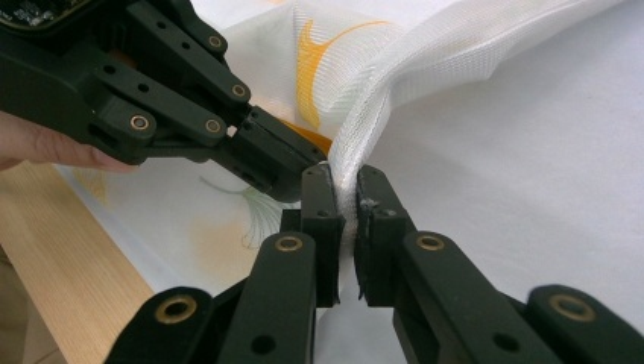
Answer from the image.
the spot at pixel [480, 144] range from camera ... 159 mm
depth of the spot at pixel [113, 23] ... 119 mm
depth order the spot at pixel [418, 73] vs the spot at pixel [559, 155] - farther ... the spot at pixel [559, 155]
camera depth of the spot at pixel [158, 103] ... 112 mm
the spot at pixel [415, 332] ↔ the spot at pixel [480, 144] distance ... 118 mm
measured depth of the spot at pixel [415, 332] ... 69 mm
